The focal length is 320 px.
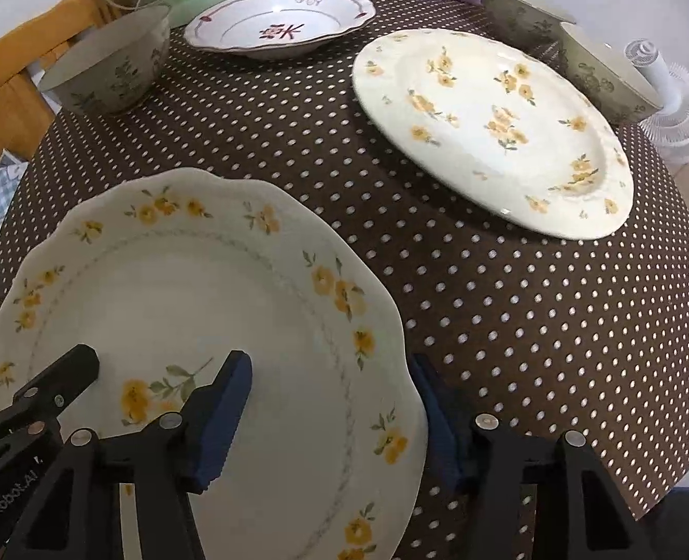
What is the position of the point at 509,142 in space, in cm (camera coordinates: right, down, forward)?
(11.0, -8.9, 17.6)

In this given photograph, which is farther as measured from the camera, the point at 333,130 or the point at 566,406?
the point at 333,130

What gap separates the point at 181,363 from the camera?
11.2 cm

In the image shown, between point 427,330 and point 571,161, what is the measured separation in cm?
16.1

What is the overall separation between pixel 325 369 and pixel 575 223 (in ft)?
0.434

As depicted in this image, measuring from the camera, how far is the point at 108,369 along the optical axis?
0.351ft

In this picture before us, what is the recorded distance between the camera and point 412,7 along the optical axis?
0.909 feet

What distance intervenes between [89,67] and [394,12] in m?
0.314

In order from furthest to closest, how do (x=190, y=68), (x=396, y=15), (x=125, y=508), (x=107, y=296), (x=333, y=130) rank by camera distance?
(x=396, y=15), (x=190, y=68), (x=333, y=130), (x=107, y=296), (x=125, y=508)

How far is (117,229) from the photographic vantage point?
12.1 centimetres

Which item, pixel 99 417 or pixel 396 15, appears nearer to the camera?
pixel 99 417

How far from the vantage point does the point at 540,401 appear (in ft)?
0.407

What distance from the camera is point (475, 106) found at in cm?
18.8

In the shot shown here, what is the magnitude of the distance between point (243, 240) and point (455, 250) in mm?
99

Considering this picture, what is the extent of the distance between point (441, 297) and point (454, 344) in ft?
0.074

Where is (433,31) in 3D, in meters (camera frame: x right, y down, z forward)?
(0.074, -0.196, 0.190)

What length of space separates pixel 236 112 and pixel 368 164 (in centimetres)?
9.9

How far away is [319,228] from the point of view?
10.8 cm

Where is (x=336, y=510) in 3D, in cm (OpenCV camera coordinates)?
(-0.1, 7.7, 8.7)

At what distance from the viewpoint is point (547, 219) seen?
0.122 m

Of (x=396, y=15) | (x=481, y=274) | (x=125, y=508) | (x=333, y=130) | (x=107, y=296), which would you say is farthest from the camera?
(x=396, y=15)

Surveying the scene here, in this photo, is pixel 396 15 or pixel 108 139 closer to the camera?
pixel 108 139

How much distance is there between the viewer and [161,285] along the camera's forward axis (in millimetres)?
122
